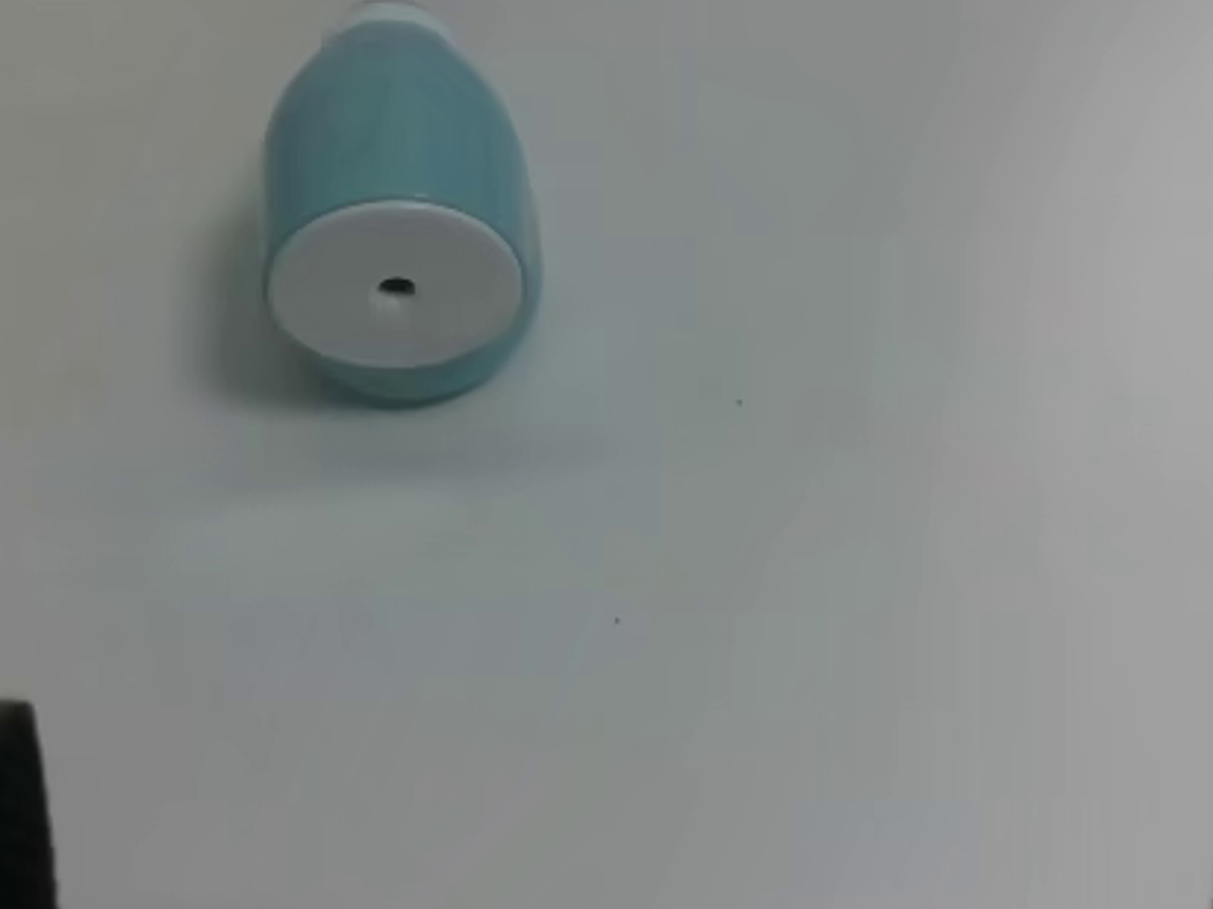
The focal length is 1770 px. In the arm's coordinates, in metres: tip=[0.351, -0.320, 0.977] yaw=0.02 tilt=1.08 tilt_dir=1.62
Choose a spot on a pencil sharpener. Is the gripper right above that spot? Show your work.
Pencil sharpener: pixel (393, 239)
Where the gripper would land: below the picture
Offset right in the picture ≈ -0.058 m
Offset up in the picture ≈ 0.223 m
Picture right, in the arm's axes = (cos(yaw), sin(yaw)) = (cos(0.02), sin(0.02)) = (1.000, 0.020)
Picture up, in the arm's axes = (-sin(yaw), cos(yaw)) = (-0.020, 1.000)
Move = offset right × picture right + offset up × picture up = -0.058 × (1.000, 0.020) + 0.223 × (-0.020, 1.000) = (-0.062, 0.222) m
Goal = tip + move = (0.351, -0.320) + (-0.062, 0.222) = (0.289, -0.098) m
Distance to move = √((-0.062)² + 0.222²) = 0.230 m
Lined up (within 0.02 m)? 0.230 ≥ 0.02, so no
